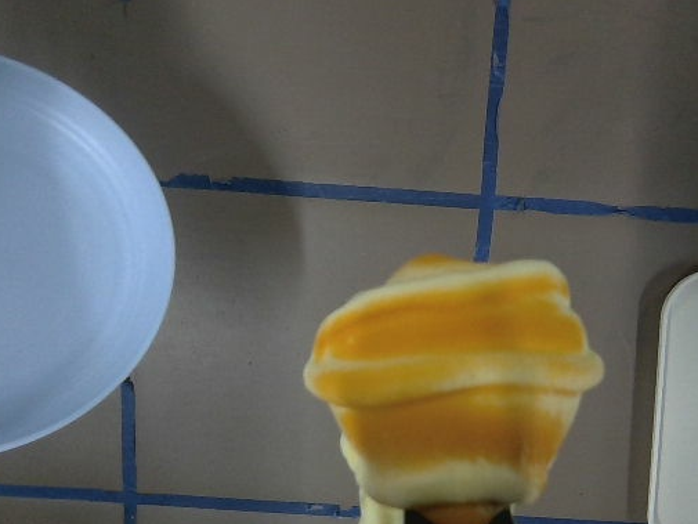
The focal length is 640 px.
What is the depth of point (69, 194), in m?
0.435
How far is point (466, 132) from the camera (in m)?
0.434
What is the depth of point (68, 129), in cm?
42.0
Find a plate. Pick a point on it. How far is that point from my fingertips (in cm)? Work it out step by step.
Where the fingertips would meet: pixel (452, 517), depth ≈ 16.0 cm
Plate: pixel (68, 241), depth ≈ 44.1 cm
Ahead = object depth − fingertip depth = 44.1 − 16.0 = 28.1 cm
Right of the fingertips ≈ -24.3 cm
Down from the fingertips ≈ -8.9 cm
Total distance = √(ahead² + right² + down²) = √(28.1² + (-24.3)² + (-8.9)²) = 38.2 cm
